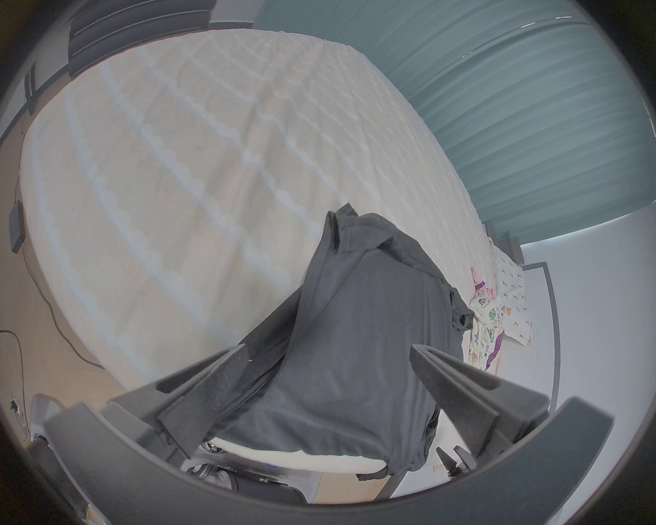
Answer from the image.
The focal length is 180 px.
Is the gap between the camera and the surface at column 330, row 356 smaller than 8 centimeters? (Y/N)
N

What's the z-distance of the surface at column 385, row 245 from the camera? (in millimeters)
around 263 millimeters

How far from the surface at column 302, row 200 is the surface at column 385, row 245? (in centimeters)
around 13.8 centimeters

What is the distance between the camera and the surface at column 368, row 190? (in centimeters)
around 29.9 centimeters

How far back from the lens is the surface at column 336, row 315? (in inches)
around 8.4 inches

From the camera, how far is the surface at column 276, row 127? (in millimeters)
around 212 millimeters

